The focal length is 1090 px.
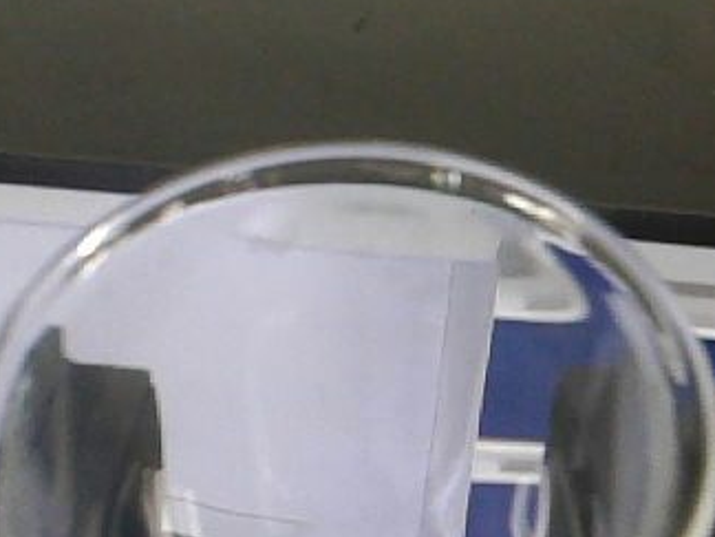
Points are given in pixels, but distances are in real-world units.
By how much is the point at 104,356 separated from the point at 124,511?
15mm

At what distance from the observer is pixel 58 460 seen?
0.102m

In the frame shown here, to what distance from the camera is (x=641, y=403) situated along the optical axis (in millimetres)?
105

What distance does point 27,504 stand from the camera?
98mm

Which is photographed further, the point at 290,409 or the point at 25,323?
the point at 290,409

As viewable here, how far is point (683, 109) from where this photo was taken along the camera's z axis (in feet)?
2.750

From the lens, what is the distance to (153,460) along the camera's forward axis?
0.115m

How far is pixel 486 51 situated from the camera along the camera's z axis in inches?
35.82

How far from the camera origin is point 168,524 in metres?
0.115

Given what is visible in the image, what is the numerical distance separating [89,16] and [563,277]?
2.865 feet

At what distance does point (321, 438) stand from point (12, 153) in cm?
62.6

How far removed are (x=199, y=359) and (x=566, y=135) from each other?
693mm

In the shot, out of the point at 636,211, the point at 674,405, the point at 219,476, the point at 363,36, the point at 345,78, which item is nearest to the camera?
the point at 674,405

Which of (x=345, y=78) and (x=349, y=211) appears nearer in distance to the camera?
(x=349, y=211)

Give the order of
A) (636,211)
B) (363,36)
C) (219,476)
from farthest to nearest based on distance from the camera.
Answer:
(363,36)
(636,211)
(219,476)

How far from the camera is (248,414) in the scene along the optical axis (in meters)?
0.130

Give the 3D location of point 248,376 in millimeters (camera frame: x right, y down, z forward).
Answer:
(-13, 12, 130)

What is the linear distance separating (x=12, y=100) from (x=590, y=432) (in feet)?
2.407

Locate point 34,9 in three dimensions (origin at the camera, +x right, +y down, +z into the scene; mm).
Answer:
(-278, -222, 930)

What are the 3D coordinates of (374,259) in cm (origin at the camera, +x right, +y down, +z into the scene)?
(0.2, -0.1, 11.9)

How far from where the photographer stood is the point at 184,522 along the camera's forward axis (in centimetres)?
11.7

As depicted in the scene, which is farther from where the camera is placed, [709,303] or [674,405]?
[709,303]
